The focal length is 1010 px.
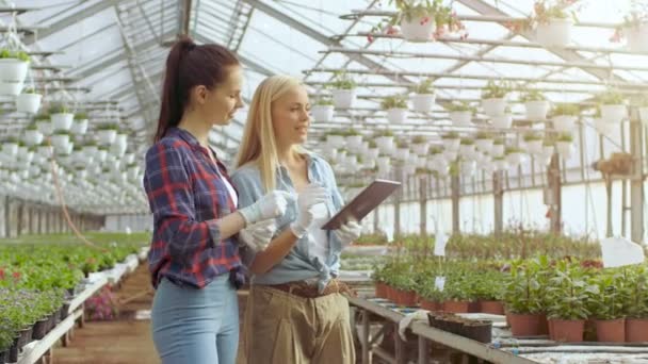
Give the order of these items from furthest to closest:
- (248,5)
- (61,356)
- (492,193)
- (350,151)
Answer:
1. (492,193)
2. (350,151)
3. (248,5)
4. (61,356)

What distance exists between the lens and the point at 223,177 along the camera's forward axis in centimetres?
220

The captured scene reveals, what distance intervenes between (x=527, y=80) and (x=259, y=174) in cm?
864

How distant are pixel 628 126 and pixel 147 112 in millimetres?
12044

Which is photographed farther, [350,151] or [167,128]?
[350,151]

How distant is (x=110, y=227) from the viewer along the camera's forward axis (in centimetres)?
7450

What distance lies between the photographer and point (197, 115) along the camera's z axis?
2.19 m

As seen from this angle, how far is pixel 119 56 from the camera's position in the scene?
16.6m

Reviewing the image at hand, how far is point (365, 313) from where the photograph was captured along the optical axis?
6.03m

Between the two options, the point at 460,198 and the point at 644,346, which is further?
the point at 460,198

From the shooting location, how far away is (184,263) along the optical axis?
6.66 feet

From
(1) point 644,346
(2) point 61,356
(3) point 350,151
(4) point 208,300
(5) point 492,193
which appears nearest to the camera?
(4) point 208,300

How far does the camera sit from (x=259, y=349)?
2344 millimetres

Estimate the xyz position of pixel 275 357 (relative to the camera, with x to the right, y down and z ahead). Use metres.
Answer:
(-0.11, 0.40, 2.31)

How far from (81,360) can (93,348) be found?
760 millimetres

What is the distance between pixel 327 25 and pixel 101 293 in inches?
182

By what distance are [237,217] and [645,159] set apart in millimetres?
12321

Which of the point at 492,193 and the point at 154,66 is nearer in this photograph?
the point at 154,66

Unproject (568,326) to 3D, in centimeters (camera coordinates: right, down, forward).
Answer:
(89, 53, 369)

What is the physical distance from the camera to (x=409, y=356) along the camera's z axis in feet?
19.9

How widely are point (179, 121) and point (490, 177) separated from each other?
20.7 m

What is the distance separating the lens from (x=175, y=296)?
6.63 ft

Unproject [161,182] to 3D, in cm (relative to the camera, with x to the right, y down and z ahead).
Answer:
(-33, 0, 205)
